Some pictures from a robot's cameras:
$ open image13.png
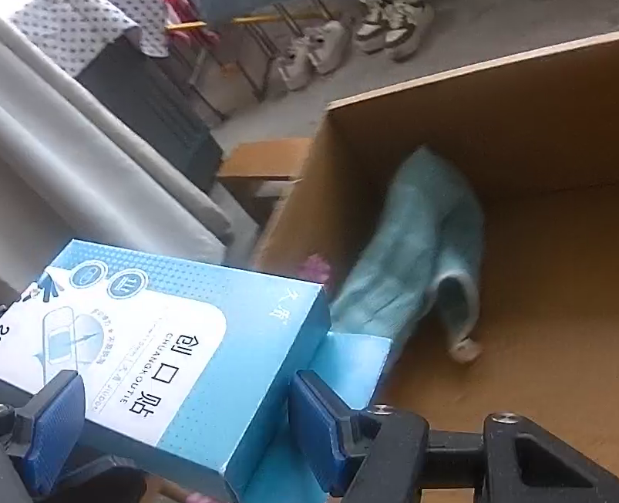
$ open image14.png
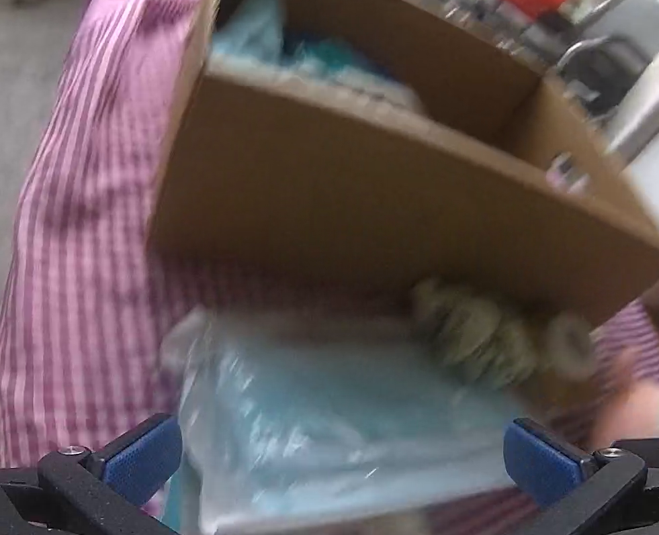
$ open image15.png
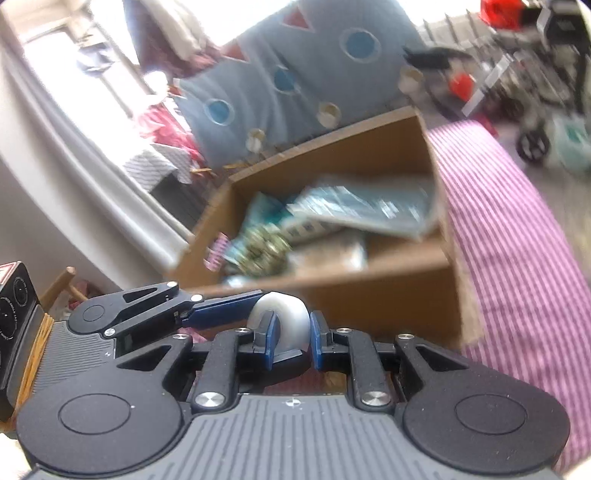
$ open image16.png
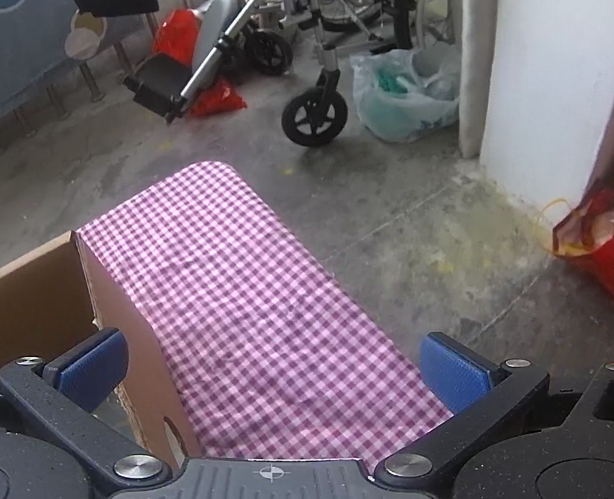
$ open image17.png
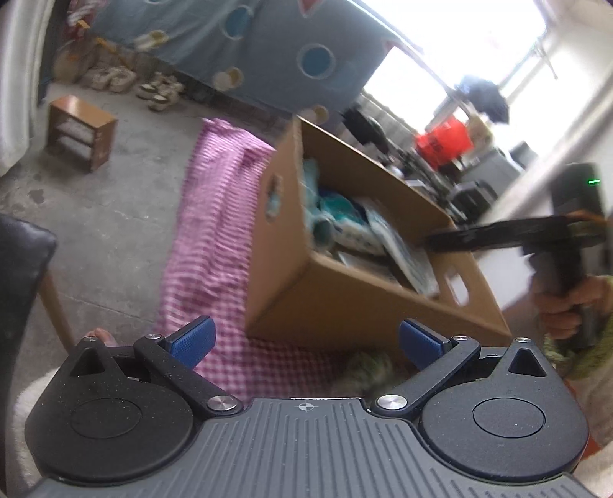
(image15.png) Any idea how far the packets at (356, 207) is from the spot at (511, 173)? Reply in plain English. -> The distance of the packets at (356, 207) from the spot at (511, 173) is about 0.8 feet.
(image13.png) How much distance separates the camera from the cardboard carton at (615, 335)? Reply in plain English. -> The cardboard carton at (615, 335) sits 1.0 feet from the camera.
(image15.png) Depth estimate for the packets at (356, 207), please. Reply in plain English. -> The packets at (356, 207) sits 1.2 feet from the camera.
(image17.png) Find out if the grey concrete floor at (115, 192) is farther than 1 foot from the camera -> Yes
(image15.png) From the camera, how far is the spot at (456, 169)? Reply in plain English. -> The camera is separated from the spot at (456, 169) by 1.2 feet.
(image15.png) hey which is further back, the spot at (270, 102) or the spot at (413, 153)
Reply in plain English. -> Of the spot at (270, 102) and the spot at (413, 153), the one sitting further away is the spot at (270, 102).
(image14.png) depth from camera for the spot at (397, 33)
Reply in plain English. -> The distance between the lens and the spot at (397, 33) is 1.4 feet.
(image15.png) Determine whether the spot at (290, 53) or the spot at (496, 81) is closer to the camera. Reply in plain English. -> Between the spot at (290, 53) and the spot at (496, 81), the one that comes first in depth is the spot at (496, 81).
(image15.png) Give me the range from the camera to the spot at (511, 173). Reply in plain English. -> The spot at (511, 173) lies at roughly 1.0 feet from the camera.
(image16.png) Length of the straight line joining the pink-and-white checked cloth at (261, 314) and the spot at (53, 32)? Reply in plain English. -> Measured in 3D, the distance from the pink-and-white checked cloth at (261, 314) to the spot at (53, 32) is 4.4 feet.
